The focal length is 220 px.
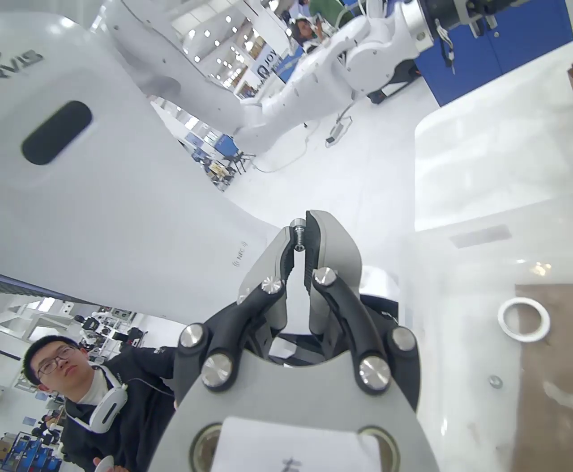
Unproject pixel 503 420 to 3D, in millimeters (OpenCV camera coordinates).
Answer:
(214, 208, 199)

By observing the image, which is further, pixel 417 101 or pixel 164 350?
pixel 417 101

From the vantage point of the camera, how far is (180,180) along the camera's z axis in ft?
0.885

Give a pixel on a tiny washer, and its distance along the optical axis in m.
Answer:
[496,381], 0.222 m

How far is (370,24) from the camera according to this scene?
0.327 m

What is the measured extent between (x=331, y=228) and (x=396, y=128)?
209.1 cm

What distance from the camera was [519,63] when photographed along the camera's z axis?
3.151 ft

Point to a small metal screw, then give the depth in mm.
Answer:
[297,237], 126 mm

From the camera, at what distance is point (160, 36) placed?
0.298 meters

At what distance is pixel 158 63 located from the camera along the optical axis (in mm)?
318

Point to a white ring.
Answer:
(524, 319)

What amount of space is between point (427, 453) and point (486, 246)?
1.147 ft

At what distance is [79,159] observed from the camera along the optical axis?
0.175m

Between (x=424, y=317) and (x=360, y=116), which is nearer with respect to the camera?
(x=424, y=317)

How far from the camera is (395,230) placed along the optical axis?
53.13 inches

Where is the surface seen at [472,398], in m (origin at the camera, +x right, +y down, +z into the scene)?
(0.198, 0.201, 0.228)

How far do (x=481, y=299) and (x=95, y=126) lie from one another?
0.481 meters

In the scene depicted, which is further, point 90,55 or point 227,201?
point 227,201

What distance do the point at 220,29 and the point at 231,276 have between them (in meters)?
5.822

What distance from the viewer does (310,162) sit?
8.856 ft
